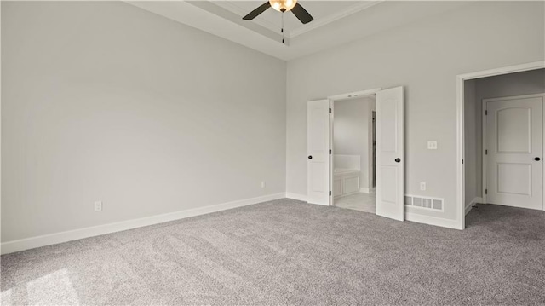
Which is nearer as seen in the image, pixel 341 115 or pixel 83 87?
pixel 83 87

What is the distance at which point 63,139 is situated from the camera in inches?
121

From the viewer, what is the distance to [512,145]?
4.92 metres

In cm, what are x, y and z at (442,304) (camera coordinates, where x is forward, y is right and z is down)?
(185, 122, 109)

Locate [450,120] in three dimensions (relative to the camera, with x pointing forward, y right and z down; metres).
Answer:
(3.67, 2.53, -0.46)

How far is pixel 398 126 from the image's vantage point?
4.06 meters

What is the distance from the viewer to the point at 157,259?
2.60m

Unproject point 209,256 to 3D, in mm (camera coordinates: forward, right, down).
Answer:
(2672, -658, 1069)

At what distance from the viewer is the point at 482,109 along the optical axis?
5.21 m

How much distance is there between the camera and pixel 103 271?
235 cm

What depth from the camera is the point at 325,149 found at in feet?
16.7

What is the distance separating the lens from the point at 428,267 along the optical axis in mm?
2418

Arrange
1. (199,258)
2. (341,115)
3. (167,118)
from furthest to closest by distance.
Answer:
(341,115)
(167,118)
(199,258)

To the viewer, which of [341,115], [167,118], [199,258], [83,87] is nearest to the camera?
[199,258]

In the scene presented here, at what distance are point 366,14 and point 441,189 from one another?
2852 millimetres

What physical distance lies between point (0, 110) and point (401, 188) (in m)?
5.13

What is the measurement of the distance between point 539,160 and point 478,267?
12.2 ft

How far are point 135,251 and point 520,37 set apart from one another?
519cm

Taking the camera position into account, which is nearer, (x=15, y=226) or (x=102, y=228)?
(x=15, y=226)

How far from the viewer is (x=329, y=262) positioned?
2.54 metres

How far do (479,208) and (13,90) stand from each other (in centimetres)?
708

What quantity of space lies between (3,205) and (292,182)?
448 cm

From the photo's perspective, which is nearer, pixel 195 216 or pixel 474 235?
pixel 474 235
